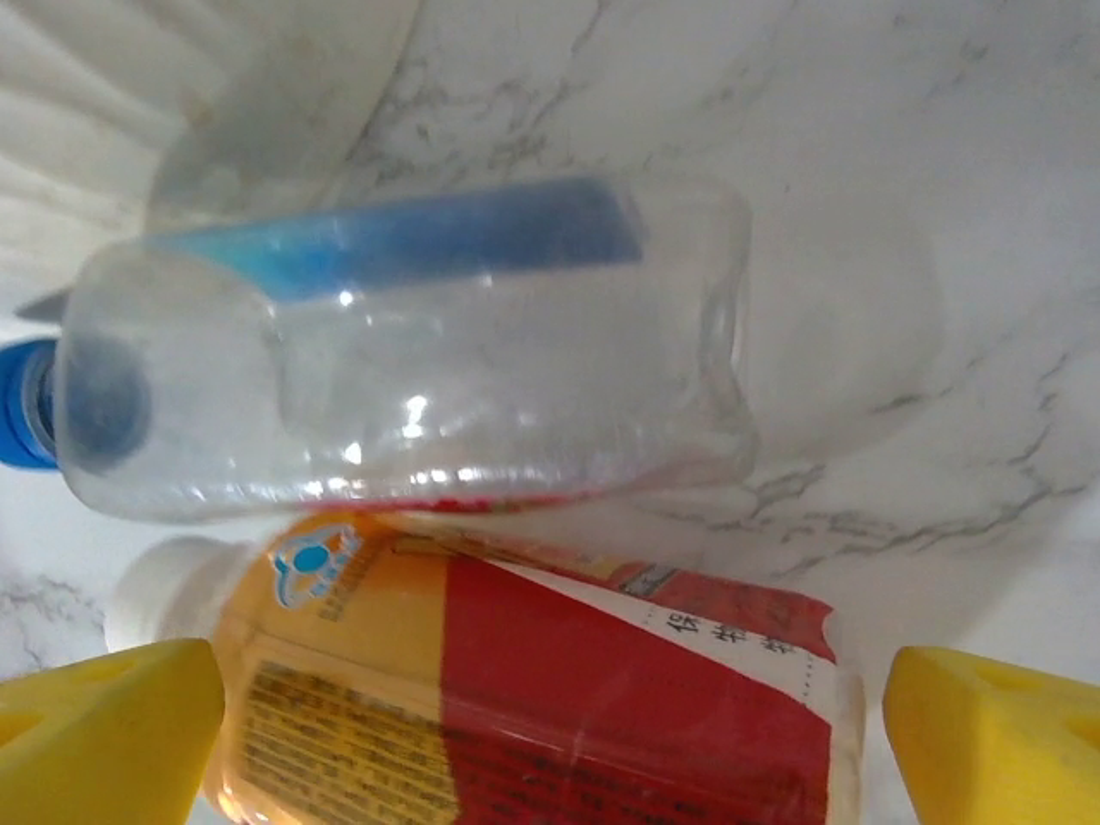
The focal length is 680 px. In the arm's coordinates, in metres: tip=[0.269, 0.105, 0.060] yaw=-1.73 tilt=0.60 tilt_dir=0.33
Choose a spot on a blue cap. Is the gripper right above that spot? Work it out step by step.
Blue cap: at (24, 361)
Where the gripper would land: (627, 613)
Offset right in the picture ≈ -0.120 m
Offset up in the picture ≈ 0.051 m
Picture right, in the arm's axes = (cos(yaw), sin(yaw)) = (cos(-1.73), sin(-1.73)) = (-0.159, -0.987)
Picture up, in the arm's axes = (-sin(yaw), cos(yaw)) = (0.987, -0.159)
Move = offset right × picture right + offset up × picture up = -0.120 × (-0.159, -0.987) + 0.051 × (0.987, -0.159) = (0.069, 0.110) m
Target = tip + move = (0.269, 0.105) + (0.069, 0.110) = (0.338, 0.215) m
Distance to move = √(0.069² + 0.110²) = 0.130 m
Lined up (within 0.02 m)? 0.130 ≥ 0.02, so no
